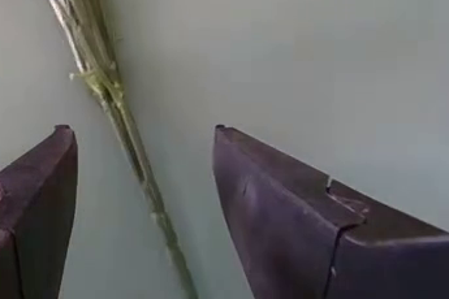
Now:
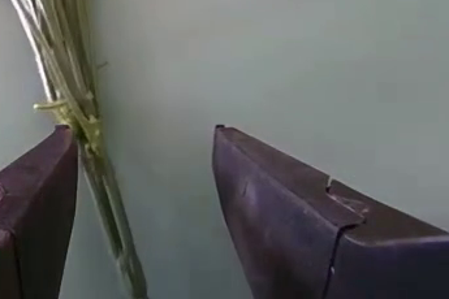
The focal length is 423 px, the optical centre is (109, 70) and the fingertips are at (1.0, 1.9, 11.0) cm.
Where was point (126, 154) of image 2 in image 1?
[145, 110]
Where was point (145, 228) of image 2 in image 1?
[164, 165]
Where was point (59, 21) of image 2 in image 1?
[84, 6]
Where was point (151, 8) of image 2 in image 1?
out of view
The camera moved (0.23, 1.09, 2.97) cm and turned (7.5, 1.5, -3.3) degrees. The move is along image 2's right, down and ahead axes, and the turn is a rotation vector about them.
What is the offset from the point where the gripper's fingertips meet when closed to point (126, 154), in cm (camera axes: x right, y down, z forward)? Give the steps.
Match in image 1: (145, 110)
Lens distortion: small
With the camera's turn undone = (145, 110) rotated by (-7.5, -1.5, 3.3) degrees = (130, 168)
Disparity in y = 168 - 154 = 14 px
Pixels from centre = 168 - 70 = 98 px
Depth = (focal length · move down - pixels from centre · move ahead) / disparity = (423 · 1.09 - 98 · 2.97) / 14 = (461.07 - 291.06) / 14 = 170.01 / 14 = 12.1 cm
Right of the camera = (x - centre x) · depth / focal length = (126 - 109) · 12.1 / 423 = 0.5 cm
Down from the camera = (y - centre y) · depth / focal length = (154 - 70) · 12.1 / 423 = 2.4 cm
Offset = (right, down, depth) - fingertips = (0.5, 2.4, 12.1) - (1.0, 1.9, 11.0) = (-0.5, 0.5, 1.1) cm
Between the fingers? maybe
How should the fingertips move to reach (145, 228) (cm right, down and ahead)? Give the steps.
Match in image 1: (164, 165)
Lens distortion: small
With the camera's turn undone = (164, 165) rotated by (-7.5, -1.5, 3.3) degrees = (147, 228)
Disparity in x = 147 - 145 = 2 px, too small to triangulate
Depth ≈ 10.7 cm
Right of the camera = (x - centre x) · depth / focal length = (145 - 109) · 10.7 / 423 = 0.9 cm
Down from the camera = (y - centre y) · depth / focal length = (228 - 70) · 10.7 / 423 = 4.0 cm
Offset = (right, down, depth) - fingertips = (0.9, 4.0, 10.7) - (1.0, 1.9, 11.0) = (-0.1, 2.1, -0.3) cm
Between the fingers? no
